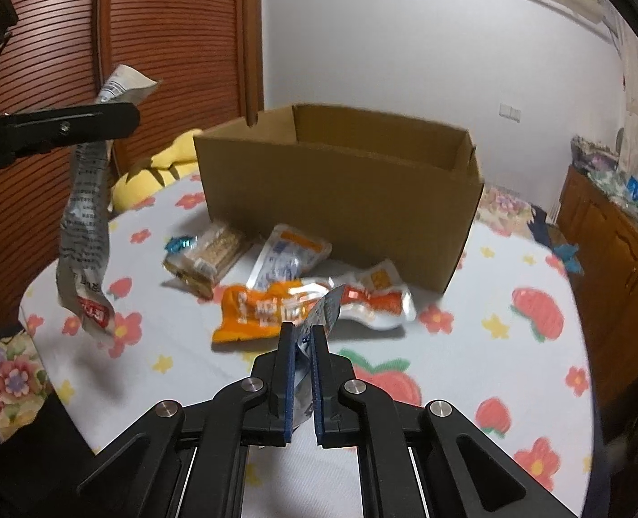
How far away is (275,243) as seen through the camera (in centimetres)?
28.0

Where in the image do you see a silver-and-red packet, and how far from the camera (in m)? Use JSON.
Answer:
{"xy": [375, 298], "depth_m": 0.231}

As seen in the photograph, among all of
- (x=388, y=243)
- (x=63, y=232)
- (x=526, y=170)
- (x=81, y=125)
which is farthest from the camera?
(x=526, y=170)

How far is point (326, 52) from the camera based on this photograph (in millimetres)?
1669

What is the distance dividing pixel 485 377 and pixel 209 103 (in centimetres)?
124.6

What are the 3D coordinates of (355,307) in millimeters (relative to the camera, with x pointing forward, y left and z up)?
(224, -30, -40)

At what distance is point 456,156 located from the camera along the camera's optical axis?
368mm

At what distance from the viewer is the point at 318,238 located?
283 mm

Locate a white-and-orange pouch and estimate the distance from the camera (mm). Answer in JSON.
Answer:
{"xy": [289, 255], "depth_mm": 268}

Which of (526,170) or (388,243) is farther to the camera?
(526,170)

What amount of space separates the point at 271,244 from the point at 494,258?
0.273 metres

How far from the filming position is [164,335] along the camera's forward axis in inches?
8.33

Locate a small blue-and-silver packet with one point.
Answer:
(323, 309)

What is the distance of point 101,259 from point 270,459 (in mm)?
158

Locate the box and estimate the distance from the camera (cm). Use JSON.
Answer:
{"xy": [334, 194], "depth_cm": 24.4}

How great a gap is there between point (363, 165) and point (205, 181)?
0.664ft

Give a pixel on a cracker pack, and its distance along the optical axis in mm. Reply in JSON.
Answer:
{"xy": [208, 261], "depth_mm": 254}

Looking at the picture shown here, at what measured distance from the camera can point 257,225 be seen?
0.316 metres

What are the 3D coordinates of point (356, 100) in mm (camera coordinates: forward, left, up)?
(1836, -297, 1189)

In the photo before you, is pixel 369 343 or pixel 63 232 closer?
pixel 63 232

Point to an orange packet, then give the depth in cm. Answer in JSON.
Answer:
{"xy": [262, 311], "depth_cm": 21.8}

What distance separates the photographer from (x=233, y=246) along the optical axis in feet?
0.922

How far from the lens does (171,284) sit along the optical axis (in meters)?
0.260
